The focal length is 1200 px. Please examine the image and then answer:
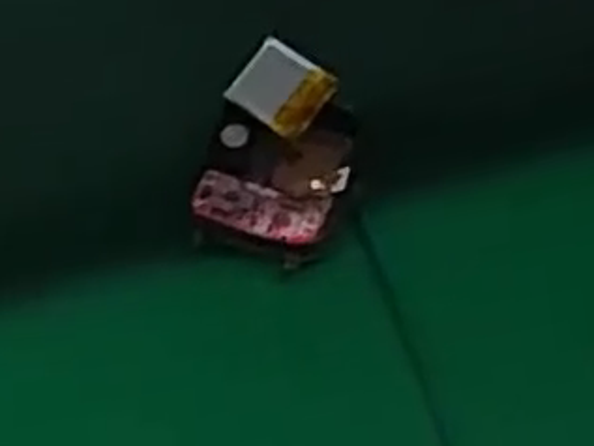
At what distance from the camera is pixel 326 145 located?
0.969 ft

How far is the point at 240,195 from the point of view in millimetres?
281

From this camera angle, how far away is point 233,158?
0.289 meters

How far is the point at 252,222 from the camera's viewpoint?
27.6 cm

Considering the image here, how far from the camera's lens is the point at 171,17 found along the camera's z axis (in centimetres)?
83.5

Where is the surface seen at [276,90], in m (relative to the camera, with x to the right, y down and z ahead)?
(-0.005, -0.032, 0.291)

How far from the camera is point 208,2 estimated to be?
836 mm

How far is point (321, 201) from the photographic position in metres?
0.280

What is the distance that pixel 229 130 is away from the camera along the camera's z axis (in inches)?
11.44

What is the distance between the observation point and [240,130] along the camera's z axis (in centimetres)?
29.0
